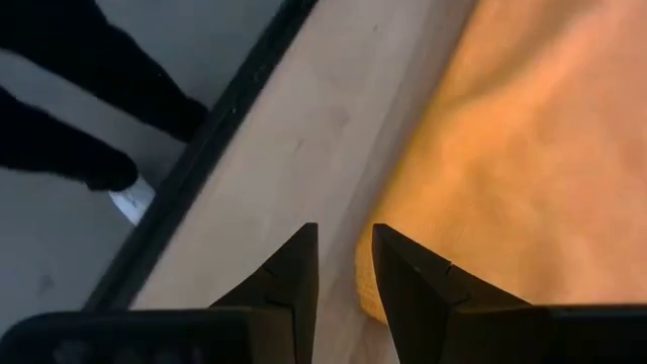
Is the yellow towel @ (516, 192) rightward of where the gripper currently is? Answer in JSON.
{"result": true}
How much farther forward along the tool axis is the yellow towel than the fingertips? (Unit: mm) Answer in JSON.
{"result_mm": 49}
